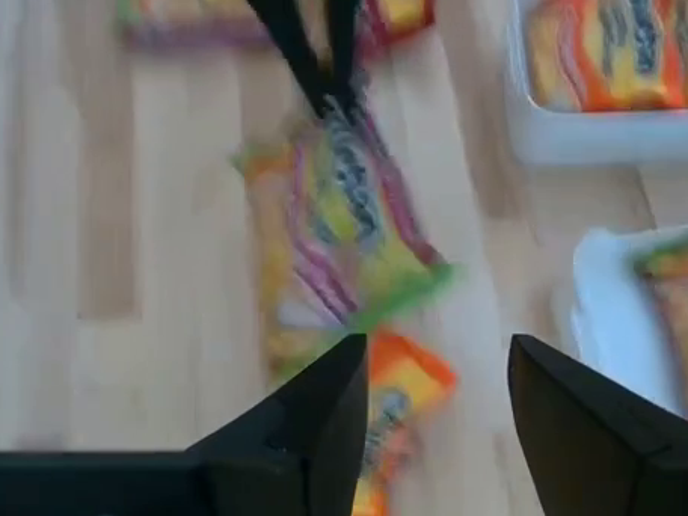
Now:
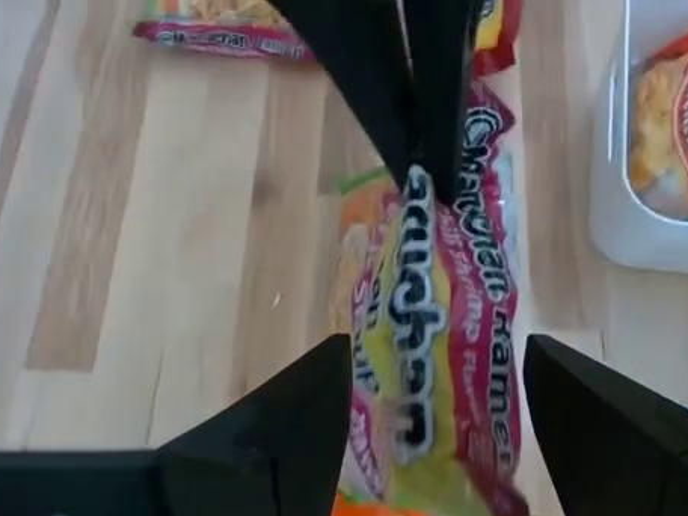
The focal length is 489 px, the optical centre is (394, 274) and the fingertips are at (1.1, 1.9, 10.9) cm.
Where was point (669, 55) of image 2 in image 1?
[545, 2]
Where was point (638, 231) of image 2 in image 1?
[543, 132]
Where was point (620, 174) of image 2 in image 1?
[525, 93]
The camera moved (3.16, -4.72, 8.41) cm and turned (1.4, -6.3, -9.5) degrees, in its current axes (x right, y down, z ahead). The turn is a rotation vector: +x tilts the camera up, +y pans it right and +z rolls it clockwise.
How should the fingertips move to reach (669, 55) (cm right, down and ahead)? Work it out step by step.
Match in image 1: (545, 2)
Lens distortion: small
Without the rotation = (545, 2) rotated by (-1.4, 6.3, 9.5) degrees = (648, 39)
Disparity in x = 648 - 669 = -21 px
Pixels from centre = 648 - 394 = 254 px
Depth = (focal length * move right - pixels from centre * move ahead) / disparity = (489 * 3.16 - 254 * 8.41) / (-21) = (1545.24 - 2136.14) / (-21) = -590.9 / (-21) = 28.1 cm
Right of the camera ~ 16.0 cm
Down from the camera ~ -12.8 cm
Offset = (right, down, depth) - fingertips = (16.0, -12.8, 28.1) - (1.1, 1.9, 10.9) = (14.9, -14.7, 17.2) cm
Would the fingertips close on that exact spot? no
